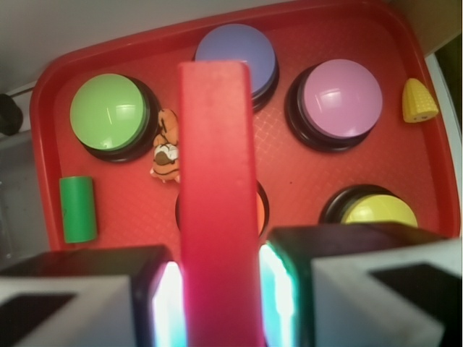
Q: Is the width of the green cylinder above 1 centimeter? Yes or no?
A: Yes.
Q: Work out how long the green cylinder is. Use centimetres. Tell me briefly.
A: I make the green cylinder about 6.2 centimeters.
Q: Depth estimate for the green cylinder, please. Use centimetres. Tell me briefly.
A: The depth is 22.1 centimeters.
